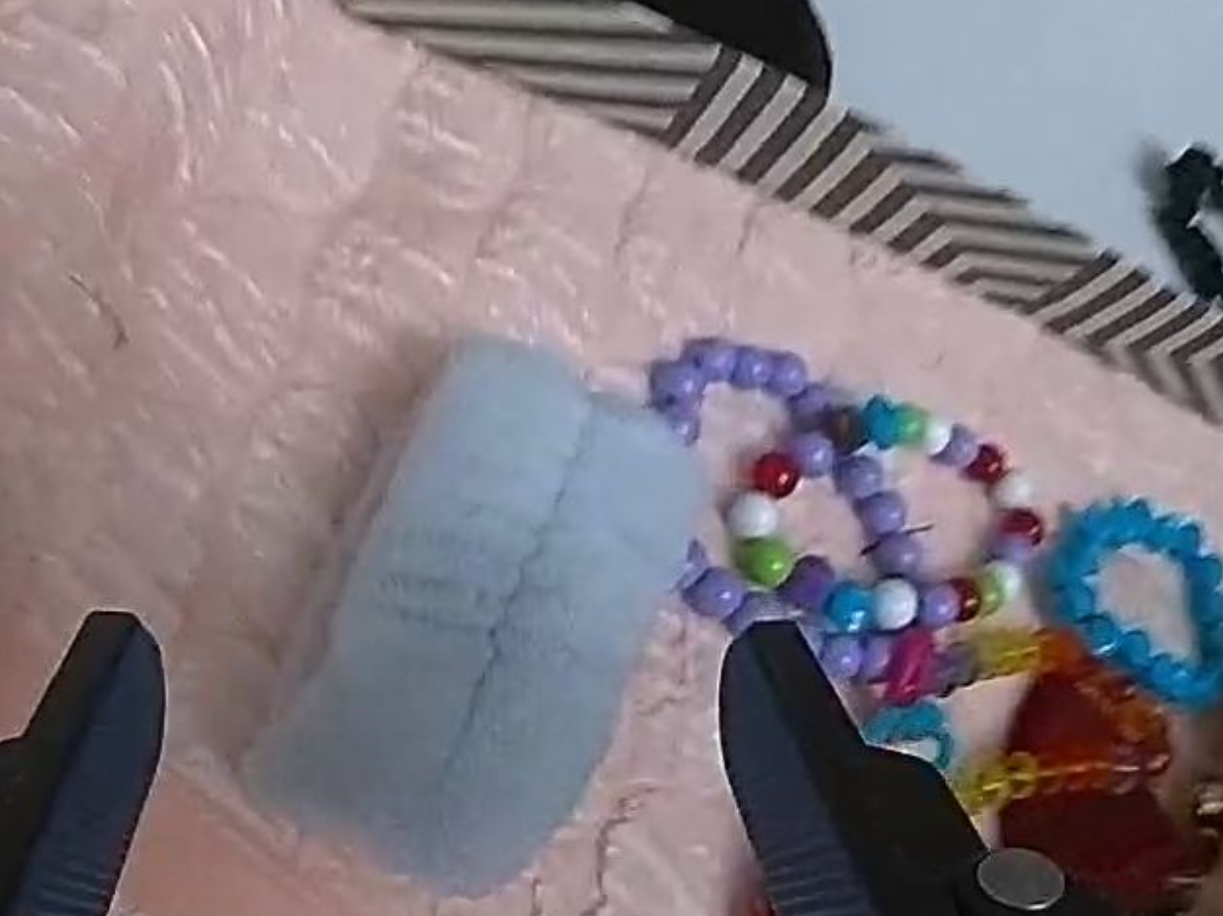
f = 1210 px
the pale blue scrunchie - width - 4.5cm.
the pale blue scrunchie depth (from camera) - 16.6cm.
